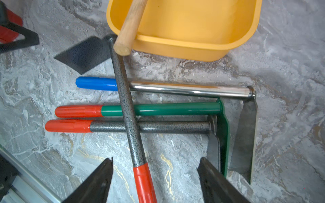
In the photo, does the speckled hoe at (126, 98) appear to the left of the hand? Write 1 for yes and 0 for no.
1
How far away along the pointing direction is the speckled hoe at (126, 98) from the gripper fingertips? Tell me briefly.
Something like 12.2 centimetres.
